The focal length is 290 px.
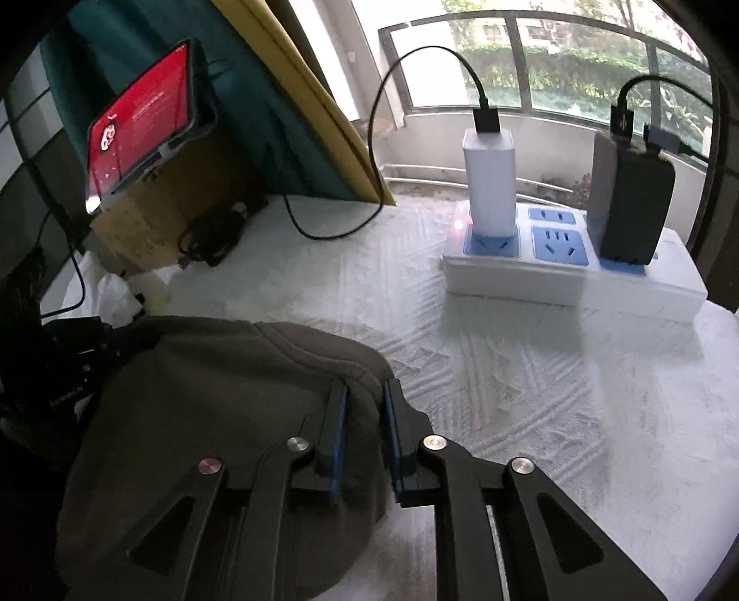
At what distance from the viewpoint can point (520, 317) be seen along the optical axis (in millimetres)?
138

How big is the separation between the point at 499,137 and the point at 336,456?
158mm

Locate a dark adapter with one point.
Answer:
(633,208)

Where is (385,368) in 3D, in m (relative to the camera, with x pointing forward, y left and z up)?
(0.133, -0.009, -0.025)

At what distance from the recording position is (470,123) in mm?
1266

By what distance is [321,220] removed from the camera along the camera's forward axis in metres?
0.263

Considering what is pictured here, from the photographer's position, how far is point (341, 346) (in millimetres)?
143

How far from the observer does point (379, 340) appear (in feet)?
0.515

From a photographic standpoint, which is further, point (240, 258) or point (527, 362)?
point (240, 258)

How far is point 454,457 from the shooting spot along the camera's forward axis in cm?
7.1

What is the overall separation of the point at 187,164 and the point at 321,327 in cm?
25.6

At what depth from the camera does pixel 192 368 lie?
0.156 meters

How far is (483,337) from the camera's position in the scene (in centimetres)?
13.8

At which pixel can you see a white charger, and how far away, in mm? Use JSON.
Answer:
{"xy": [490, 185], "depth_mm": 129}

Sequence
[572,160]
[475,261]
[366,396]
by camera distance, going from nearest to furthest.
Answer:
[366,396], [475,261], [572,160]

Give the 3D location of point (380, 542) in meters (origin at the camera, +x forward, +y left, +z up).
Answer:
(0.089, -0.006, -0.092)

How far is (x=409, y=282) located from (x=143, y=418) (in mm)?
206

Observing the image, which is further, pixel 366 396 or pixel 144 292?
pixel 144 292

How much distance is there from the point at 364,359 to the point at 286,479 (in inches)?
3.03
